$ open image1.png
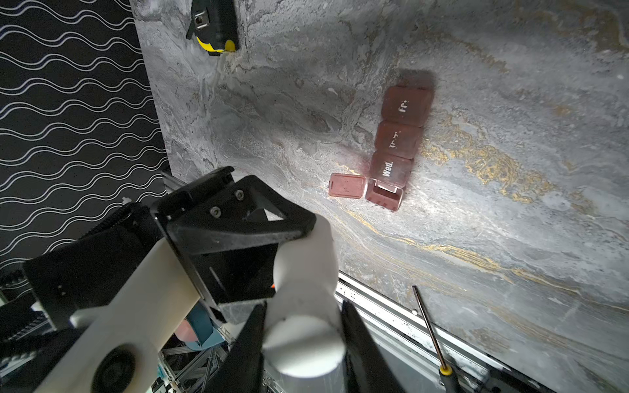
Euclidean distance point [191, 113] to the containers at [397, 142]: 43 centimetres.
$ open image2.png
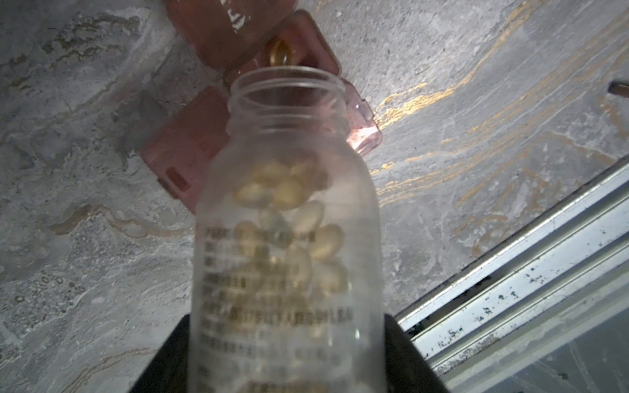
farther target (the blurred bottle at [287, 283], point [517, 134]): Point [517, 134].
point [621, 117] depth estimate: 16 centimetres.
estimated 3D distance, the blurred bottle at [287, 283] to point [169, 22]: 11 centimetres.
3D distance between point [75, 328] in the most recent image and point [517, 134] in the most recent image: 26 centimetres.
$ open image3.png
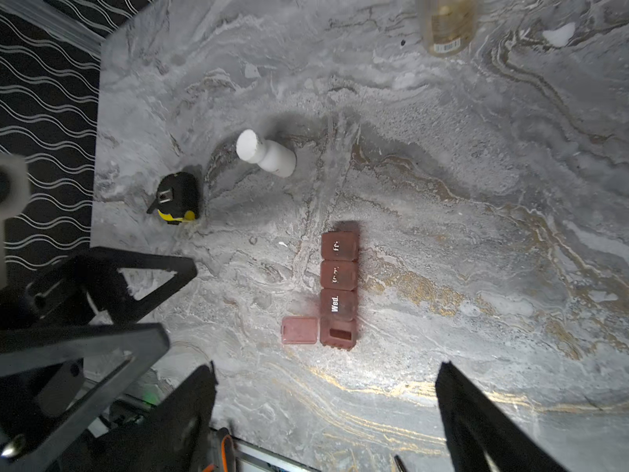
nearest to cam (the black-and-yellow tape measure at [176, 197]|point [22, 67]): The black-and-yellow tape measure at [176, 197].
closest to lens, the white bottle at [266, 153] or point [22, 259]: The white bottle at [266, 153].
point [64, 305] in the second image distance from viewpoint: 17 centimetres.
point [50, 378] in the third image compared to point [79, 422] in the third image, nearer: Point [79, 422] in the third image.
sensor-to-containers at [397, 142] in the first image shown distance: 21 centimetres.
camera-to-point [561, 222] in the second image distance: 18 centimetres.
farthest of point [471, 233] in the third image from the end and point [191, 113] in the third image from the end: Point [191, 113] in the third image from the end.
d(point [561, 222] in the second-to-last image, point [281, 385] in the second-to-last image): 18 centimetres.
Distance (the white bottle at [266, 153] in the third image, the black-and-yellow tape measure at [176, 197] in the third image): 20 centimetres.
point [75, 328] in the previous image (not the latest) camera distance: 18 centimetres.
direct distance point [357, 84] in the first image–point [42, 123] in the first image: 65 centimetres.
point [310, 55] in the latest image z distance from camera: 34 centimetres.
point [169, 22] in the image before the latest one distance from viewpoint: 12 centimetres.
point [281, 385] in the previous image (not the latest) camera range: 7 centimetres.
